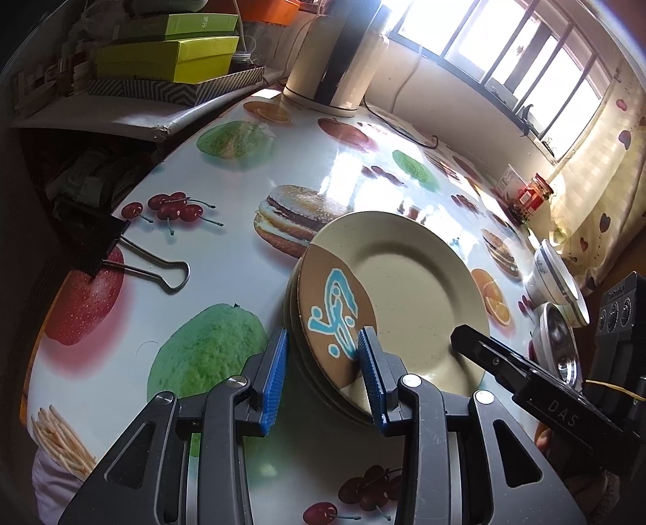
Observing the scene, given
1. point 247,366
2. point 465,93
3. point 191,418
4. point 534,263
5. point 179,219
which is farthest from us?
point 465,93

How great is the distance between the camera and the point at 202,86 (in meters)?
0.244

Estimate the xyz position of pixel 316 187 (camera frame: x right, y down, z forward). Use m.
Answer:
(-0.004, -0.080, 0.228)

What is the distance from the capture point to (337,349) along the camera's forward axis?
0.384 ft

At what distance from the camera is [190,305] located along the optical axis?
5.15 inches

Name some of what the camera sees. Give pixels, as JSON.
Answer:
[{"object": "large binder clip", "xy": [105, 247]}, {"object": "red-labelled jar", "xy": [533, 194]}, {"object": "metal bowl", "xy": [555, 343]}]

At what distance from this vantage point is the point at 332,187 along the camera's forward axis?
23.5 centimetres

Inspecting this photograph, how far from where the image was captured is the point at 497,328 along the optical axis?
21.3cm

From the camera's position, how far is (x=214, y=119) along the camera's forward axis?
0.252 metres

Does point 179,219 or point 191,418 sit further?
point 179,219

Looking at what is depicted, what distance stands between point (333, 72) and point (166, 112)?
0.234 m

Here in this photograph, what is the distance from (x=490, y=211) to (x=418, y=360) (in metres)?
0.419

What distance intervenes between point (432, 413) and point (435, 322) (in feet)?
0.352

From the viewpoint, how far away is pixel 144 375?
0.099 meters

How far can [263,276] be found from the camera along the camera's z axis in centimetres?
15.9

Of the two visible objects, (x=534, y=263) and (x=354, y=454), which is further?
(x=534, y=263)

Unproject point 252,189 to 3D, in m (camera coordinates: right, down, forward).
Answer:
(-0.058, -0.070, 0.199)

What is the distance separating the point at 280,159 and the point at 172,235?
138 mm
